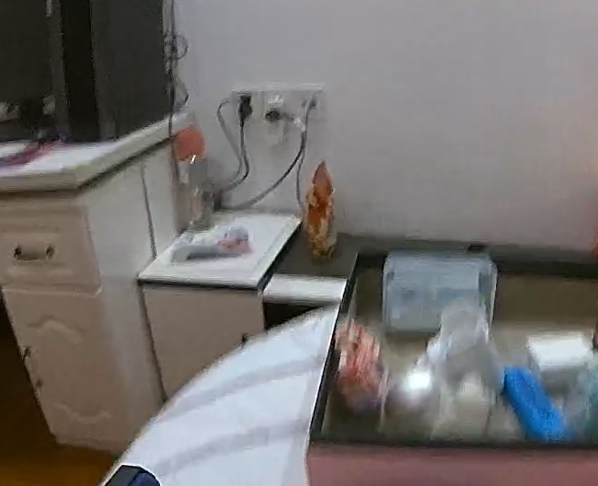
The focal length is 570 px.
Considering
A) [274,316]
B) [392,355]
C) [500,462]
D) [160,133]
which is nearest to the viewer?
[500,462]

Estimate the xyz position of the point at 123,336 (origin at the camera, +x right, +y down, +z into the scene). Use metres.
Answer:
(-0.402, 0.201, 1.233)

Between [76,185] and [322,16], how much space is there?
72.3 centimetres

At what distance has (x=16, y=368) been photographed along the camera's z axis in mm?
1717

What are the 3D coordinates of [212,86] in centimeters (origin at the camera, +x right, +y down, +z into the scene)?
(-24.3, -42.2, 148.8)

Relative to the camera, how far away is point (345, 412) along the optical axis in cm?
35.3

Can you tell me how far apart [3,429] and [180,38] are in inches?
47.10

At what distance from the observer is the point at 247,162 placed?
1528 millimetres

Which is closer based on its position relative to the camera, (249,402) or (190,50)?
(249,402)

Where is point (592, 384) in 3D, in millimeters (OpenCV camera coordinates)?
(179, 85, 308)

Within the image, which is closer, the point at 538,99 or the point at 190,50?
the point at 538,99

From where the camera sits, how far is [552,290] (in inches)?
18.04

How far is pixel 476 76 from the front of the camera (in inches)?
51.74

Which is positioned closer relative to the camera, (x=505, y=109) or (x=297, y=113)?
(x=505, y=109)

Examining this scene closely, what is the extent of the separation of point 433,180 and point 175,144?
0.67m

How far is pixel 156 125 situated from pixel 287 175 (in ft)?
1.23

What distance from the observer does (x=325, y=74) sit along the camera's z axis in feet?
4.61

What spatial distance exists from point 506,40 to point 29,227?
1167 millimetres

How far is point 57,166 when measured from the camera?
1077 millimetres

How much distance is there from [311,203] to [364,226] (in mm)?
229

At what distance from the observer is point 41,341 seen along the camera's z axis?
123.2cm

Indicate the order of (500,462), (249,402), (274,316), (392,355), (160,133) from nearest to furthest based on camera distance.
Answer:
(500,462)
(249,402)
(392,355)
(274,316)
(160,133)

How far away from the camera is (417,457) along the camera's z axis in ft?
0.88
